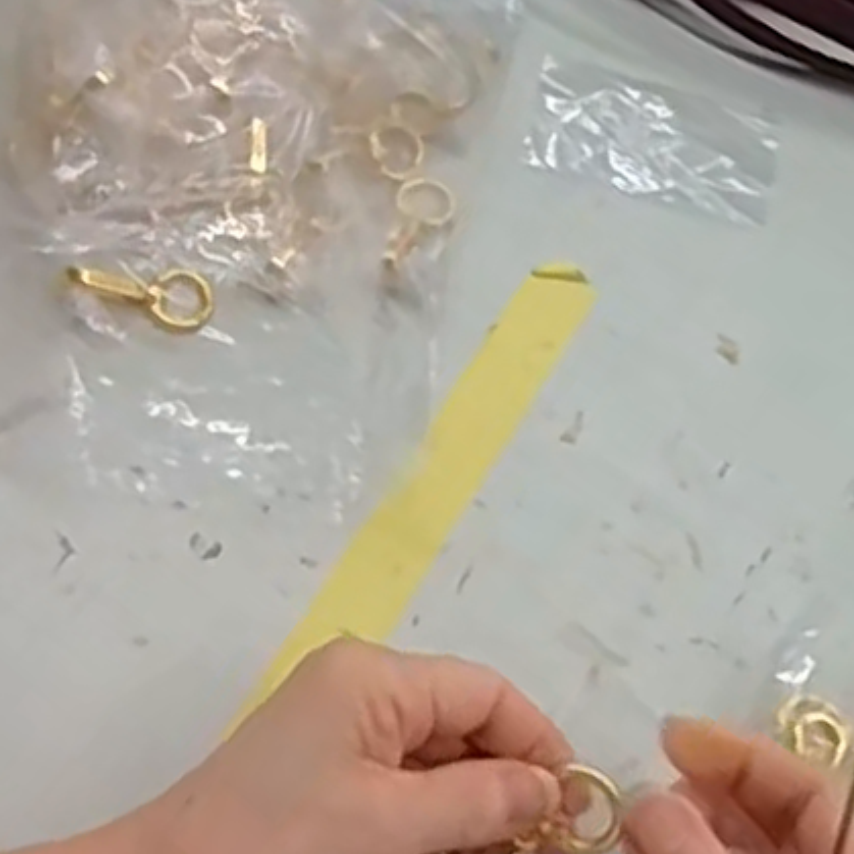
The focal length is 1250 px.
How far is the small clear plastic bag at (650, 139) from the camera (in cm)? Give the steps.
Opposite edges: (534, 109), (774, 182)
Real size ≈ 9.3 cm
Size in the image = √((774 - 534)² + (182 - 109)²) = 251 px
Distance from the camera = focal length · real size / size in the image = 1250 · 9.3 / 251 = 46.3 cm
